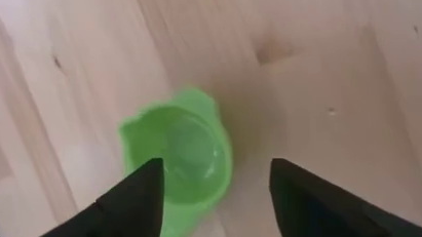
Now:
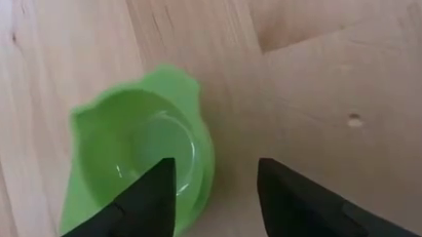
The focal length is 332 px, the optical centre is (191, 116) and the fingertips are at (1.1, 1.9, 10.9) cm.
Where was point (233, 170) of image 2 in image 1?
[245, 155]
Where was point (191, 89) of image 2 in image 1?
[210, 105]
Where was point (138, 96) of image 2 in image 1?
[171, 110]
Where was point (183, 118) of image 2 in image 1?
[207, 124]
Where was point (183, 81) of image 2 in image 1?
[203, 99]
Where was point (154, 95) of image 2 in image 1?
[183, 110]
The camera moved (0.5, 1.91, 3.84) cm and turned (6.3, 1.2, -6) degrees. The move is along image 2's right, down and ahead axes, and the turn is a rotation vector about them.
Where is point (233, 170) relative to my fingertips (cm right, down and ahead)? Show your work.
In image 1: (245, 155)
Lens distortion: small
With the camera's turn undone = (245, 155) rotated by (-6.3, -1.2, 6) degrees = (233, 198)
Disparity in y = 198 − 170 = 28 px
Pixels from centre = 198 − 116 = 82 px
Depth = (focal length × move down − pixels from centre × move ahead) / disparity = (332 × 1.91 − 82 × 3.84) / 28 = (634.12 − 314.88) / 28 = 319.24 / 28 = 11.4 cm
Right of the camera = (x − centre x) × depth / focal length = (233 − 191) × 11.4 / 332 = 1.4 cm
Down from the camera = (y − centre y) × depth / focal length = (170 − 116) × 11.4 / 332 = 1.9 cm
From the fingertips = (right, down, depth) − fingertips = (1.4, 1.9, 11.4) − (1.1, 1.9, 10.9) = (0.3, 0.0, 0.5) cm
Is that point where the fingertips would close? yes
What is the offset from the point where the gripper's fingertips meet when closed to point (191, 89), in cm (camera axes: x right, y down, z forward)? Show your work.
In image 1: (210, 105)
Lens distortion: small
With the camera's turn undone = (210, 105) rotated by (-6.3, -1.2, 6) degrees = (202, 143)
Disparity in y = 143 − 89 = 54 px
Pixels from centre = 143 − 116 = 27 px
Depth = (focal length × move down − pixels from centre × move ahead) / disparity = (332 × 1.91 − 27 × 3.84) / 54 = (634.12 − 103.68) / 54 = 530.44 / 54 = 9.8 cm
Right of the camera = (x − centre x) × depth / focal length = (191 − 191) × 9.8 / 332 = 0.0 cm
Down from the camera = (y − centre y) × depth / focal length = (89 − 116) × 9.8 / 332 = -0.8 cm
From the fingertips = (right, down, depth) − fingertips = (0.0, -0.8, 9.8) − (1.1, 1.9, 10.9) = (-1.1, -2.7, -1.1) cm
Is that point where the fingertips would close? no
